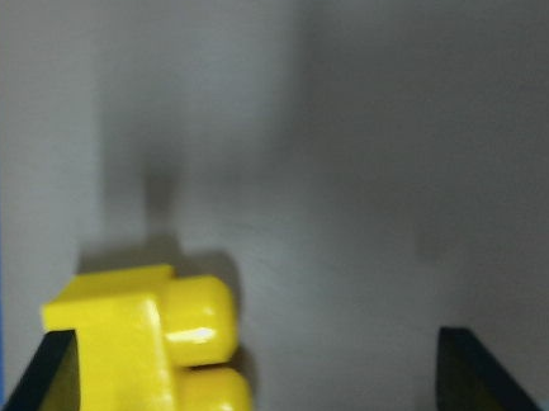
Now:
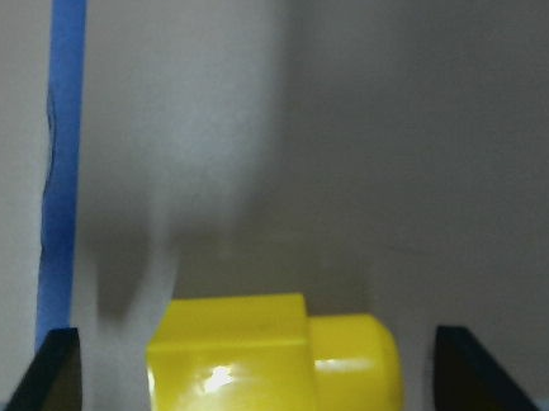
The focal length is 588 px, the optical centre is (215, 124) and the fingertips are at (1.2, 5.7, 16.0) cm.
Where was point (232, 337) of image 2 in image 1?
[105, 299]
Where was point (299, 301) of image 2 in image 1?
[167, 270]
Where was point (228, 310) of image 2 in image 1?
[111, 281]
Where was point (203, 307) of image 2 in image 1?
[93, 280]
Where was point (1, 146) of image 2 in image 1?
out of view
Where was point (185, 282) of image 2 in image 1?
[84, 262]
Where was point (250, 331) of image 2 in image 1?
[120, 294]
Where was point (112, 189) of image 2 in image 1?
[24, 193]
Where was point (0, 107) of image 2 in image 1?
out of view
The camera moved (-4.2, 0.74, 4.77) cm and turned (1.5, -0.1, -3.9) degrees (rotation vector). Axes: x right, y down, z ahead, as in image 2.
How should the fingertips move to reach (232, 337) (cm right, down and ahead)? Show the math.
In image 1: (105, 299)
Lens distortion: small
Without the rotation = (105, 299) rotated by (-1.5, 0.1, 3.9) degrees = (93, 308)
Shift in x = 93 - 232 = -139 px
Pixels from centre = 93 - 215 = -122 px
Depth = (focal length · move right - pixels from centre · move ahead) / shift = (588 · (-4.2) - (-122) · 4.77) / (-139) = (-2469.6 - (-581.94)) / (-139) = -1887.66 / (-139) = 13.6 cm
Right of the camera = (x - centre x) · depth / focal length = (232 - 215) · 13.6 / 588 = 0.4 cm
Down from the camera = (y - centre y) · depth / focal length = (337 - 124) · 13.6 / 588 = 4.9 cm
Offset = (right, down, depth) - fingertips = (0.4, 4.9, 13.6) - (1.2, 5.7, 16.0) = (-0.8, -0.8, -2.4) cm
Between the fingers? maybe
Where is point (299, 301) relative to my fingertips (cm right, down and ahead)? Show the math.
In image 1: (167, 270)
Lens distortion: small
Without the rotation = (167, 270) rotated by (-1.5, 0.1, 3.9) degrees = (157, 283)
Shift in x = 157 - 299 = -142 px
Pixels from centre = 157 - 215 = -58 px
Depth = (focal length · move right - pixels from centre · move ahead) / shift = (588 · (-4.2) - (-58) · 4.77) / (-142) = (-2469.6 - (-276.66)) / (-142) = -2192.94 / (-142) = 15.4 cm
Right of the camera = (x - centre x) · depth / focal length = (299 - 215) · 15.4 / 588 = 2.2 cm
Down from the camera = (y - centre y) · depth / focal length = (301 - 124) · 15.4 / 588 = 4.6 cm
Offset = (right, down, depth) - fingertips = (2.2, 4.6, 15.4) - (1.2, 5.7, 16.0) = (1.0, -1.1, -0.6) cm
Between the fingers? maybe
